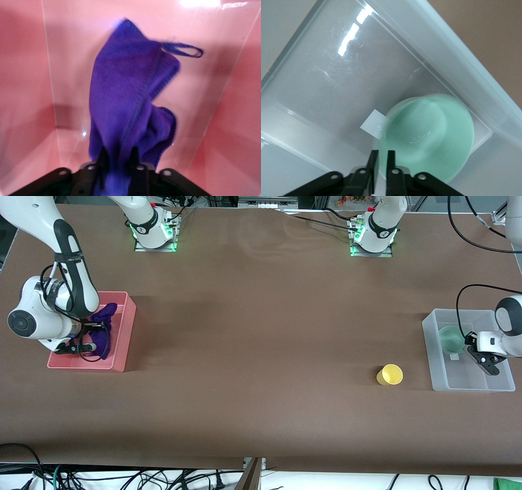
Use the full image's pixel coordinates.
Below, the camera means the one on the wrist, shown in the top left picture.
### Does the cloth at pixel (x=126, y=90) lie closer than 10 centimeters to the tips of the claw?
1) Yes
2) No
1)

